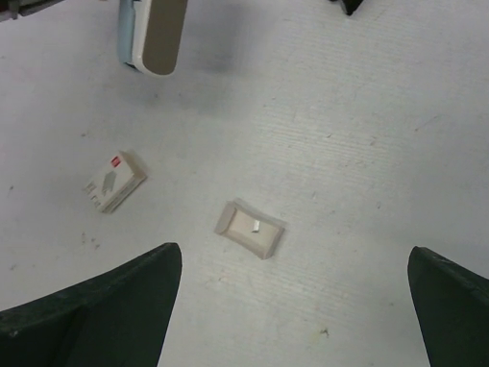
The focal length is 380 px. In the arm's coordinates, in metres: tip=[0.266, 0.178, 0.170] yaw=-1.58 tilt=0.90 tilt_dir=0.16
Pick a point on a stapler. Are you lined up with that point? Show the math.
Stapler: at (148, 33)
Going straight down, the gripper lands at: (338, 229)
Offset right in the image: about -0.110 m
Offset up in the image: about 0.128 m
Image right, in the arm's axes = (cos(yaw), sin(yaw)) = (cos(-1.58), sin(-1.58)) = (-0.009, -1.000)
Image up, in the arm's axes = (-sin(yaw), cos(yaw)) = (1.000, -0.009)
Move = offset right * image right + offset up * image up = -0.110 * (-0.009, -1.000) + 0.128 * (1.000, -0.009) = (0.129, 0.109) m
New position = tip + move = (0.266, 0.178) + (0.129, 0.109) = (0.395, 0.287) m
Distance to move = sqrt(0.129^2 + 0.109^2) = 0.169 m
Lined up (within 0.02 m)? 0.169 >= 0.02, so no
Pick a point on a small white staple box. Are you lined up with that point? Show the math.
Small white staple box: at (121, 176)
Going straight down, the gripper lands at: (338, 229)
Offset right in the image: about -0.191 m
Offset up in the image: about 0.045 m
Image right, in the arm's axes = (cos(yaw), sin(yaw)) = (cos(-1.58), sin(-1.58)) = (-0.009, -1.000)
Image up, in the arm's axes = (-sin(yaw), cos(yaw)) = (1.000, -0.009)
Move = offset right * image right + offset up * image up = -0.191 * (-0.009, -1.000) + 0.045 * (1.000, -0.009) = (0.047, 0.191) m
New position = tip + move = (0.266, 0.178) + (0.047, 0.191) = (0.313, 0.369) m
Distance to move = sqrt(0.047^2 + 0.191^2) = 0.197 m
Lined up (within 0.02 m)? 0.197 >= 0.02, so no
